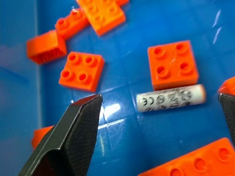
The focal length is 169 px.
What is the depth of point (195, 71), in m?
0.12
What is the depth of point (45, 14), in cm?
19.2
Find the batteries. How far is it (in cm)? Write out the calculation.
Location: (170, 98)
Endpoints: (136, 103), (205, 93)
Size in pixels = √((205 − 136)² + (103 − 93)²) = 70 px
Physical size ≈ 5.0 cm
Depth = focal length × physical size / size in pixels = 169 × 5.0 / 70 = 12.1 cm
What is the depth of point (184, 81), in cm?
12.3
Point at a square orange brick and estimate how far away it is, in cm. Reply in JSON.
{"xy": [173, 63], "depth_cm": 12.7}
